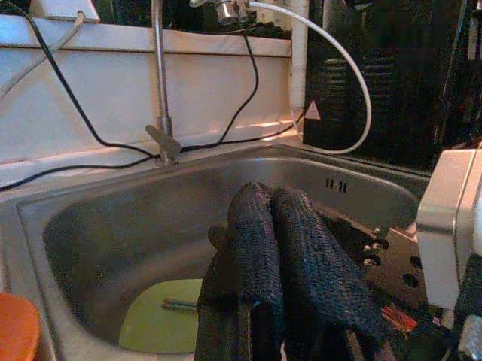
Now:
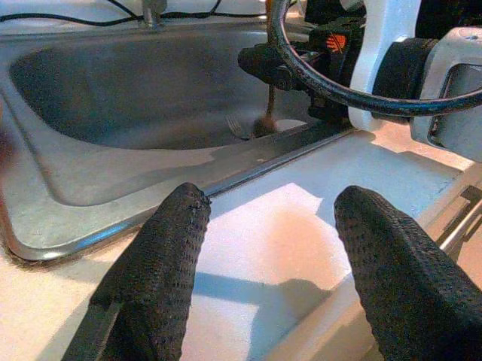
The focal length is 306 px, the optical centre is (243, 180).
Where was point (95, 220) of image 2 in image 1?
out of view
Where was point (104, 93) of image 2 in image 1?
[123, 231]
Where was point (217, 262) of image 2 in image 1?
out of view
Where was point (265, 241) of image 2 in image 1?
out of view
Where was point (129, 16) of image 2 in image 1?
[147, 156]
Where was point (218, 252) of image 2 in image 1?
out of view
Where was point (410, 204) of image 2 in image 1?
out of view
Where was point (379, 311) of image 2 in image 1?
on the gripper
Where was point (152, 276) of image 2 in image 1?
on the gripper
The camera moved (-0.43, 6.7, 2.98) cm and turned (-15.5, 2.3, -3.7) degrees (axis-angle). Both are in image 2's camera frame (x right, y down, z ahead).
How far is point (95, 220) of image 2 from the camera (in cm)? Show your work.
Same point in image 1: out of view, so can't triangulate
Estimated depth: about 12.3 cm
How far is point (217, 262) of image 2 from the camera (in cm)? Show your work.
Same point in image 1: out of view, so can't triangulate
Estimated depth: about 11.9 cm
